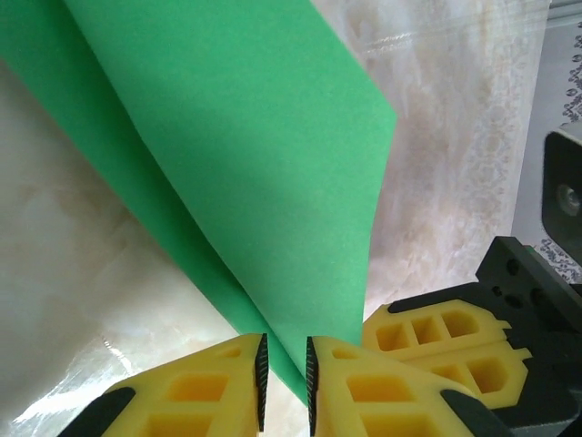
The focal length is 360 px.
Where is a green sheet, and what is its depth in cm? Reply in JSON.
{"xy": [233, 123], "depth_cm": 8.3}
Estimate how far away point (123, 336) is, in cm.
10.0
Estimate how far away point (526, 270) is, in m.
0.137
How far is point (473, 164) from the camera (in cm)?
35.0
